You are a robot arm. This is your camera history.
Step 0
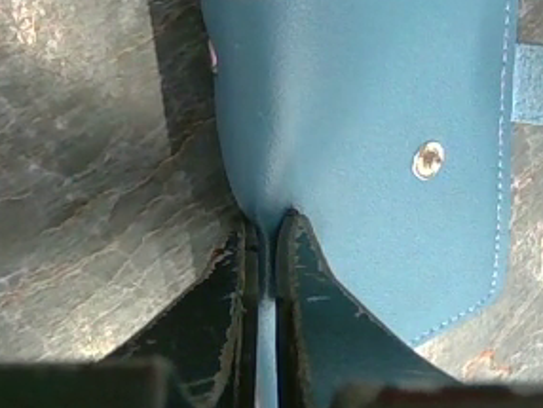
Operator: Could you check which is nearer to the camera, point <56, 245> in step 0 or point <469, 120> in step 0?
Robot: point <56, 245> in step 0
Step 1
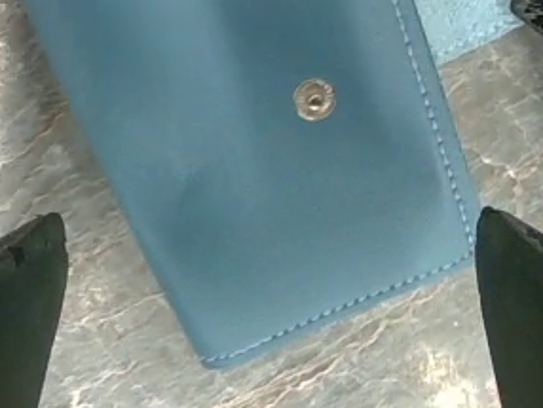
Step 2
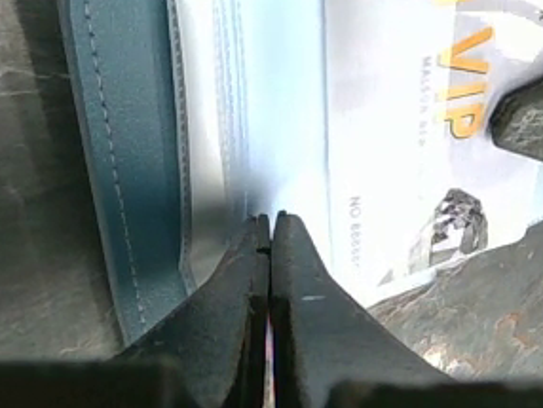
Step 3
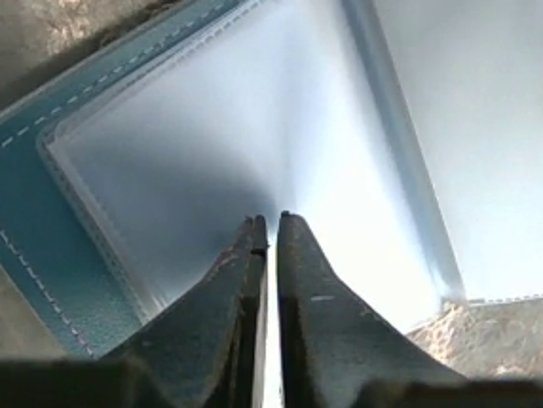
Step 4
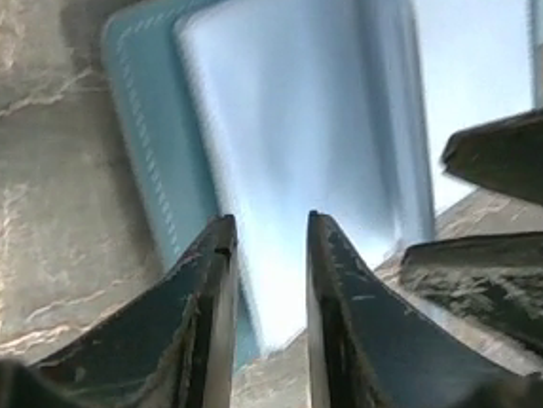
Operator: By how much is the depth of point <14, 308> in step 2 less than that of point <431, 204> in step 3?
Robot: 4.2 centimetres
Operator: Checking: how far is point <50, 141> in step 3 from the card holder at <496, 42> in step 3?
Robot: roughly 8.4 centimetres
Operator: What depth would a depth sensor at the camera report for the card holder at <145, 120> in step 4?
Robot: roughly 18.0 centimetres
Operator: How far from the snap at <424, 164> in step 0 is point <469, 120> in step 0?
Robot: roughly 1.5 centimetres
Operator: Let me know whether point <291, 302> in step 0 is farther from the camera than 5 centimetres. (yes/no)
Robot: yes
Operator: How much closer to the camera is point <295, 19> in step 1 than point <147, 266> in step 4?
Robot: 4.2 centimetres
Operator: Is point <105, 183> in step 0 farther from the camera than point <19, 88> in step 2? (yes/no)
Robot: yes
